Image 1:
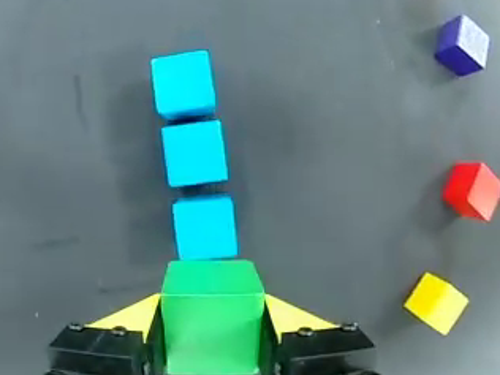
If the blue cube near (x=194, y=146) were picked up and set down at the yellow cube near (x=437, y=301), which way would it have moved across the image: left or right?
Right

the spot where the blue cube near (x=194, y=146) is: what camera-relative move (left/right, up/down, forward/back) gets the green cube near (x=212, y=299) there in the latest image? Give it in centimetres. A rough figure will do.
Left by 1 centimeter, then up by 5 centimeters, then forward by 7 centimeters

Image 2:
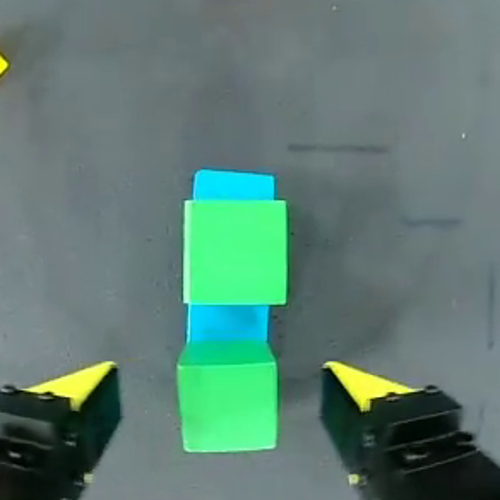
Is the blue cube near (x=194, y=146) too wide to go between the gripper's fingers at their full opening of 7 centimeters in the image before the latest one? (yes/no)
No

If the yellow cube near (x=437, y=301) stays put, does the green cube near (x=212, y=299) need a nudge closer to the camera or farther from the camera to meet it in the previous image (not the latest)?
Farther

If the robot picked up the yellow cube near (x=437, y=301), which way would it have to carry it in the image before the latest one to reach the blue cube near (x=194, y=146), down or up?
Up

